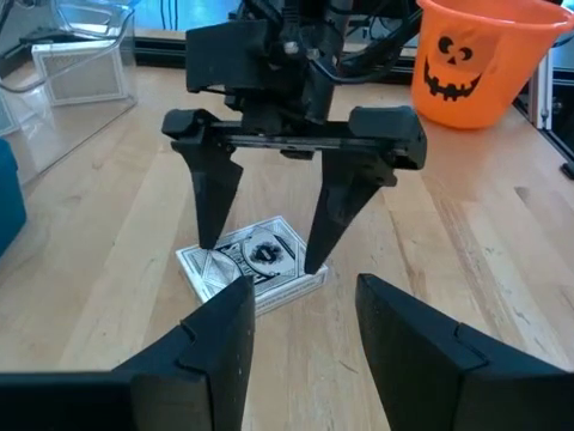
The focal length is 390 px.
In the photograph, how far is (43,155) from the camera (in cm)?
38.1

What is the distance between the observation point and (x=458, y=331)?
0.072 metres

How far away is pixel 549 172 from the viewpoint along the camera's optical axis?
439mm

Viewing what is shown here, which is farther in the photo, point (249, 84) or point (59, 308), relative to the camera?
point (59, 308)

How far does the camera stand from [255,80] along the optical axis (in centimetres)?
20.3

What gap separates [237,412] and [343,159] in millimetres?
164

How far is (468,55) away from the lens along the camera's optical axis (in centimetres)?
42.5

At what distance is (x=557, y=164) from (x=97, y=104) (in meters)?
0.552

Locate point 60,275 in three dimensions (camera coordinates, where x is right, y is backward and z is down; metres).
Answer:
(-0.167, -0.275, 0.045)

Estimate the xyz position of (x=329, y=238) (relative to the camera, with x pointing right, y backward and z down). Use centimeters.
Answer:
(2.6, -24.1, 1.4)

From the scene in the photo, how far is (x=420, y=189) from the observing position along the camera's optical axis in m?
0.395

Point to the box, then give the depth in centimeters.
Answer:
[254,266], 27.9 centimeters

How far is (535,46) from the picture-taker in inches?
15.99

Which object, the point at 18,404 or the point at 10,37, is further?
the point at 10,37

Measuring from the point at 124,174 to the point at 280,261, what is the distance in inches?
7.57

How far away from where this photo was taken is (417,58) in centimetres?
48.8

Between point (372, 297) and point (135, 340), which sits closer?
point (372, 297)

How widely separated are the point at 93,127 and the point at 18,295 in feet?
0.766
